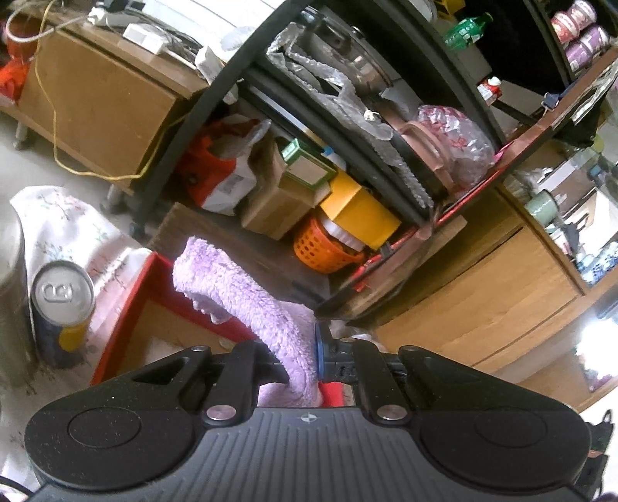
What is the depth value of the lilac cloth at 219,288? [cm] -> 9.8 centimeters
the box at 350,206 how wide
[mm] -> 110 millimeters
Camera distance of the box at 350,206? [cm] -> 68.6 centimeters
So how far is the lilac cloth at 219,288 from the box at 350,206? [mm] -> 619 millimeters
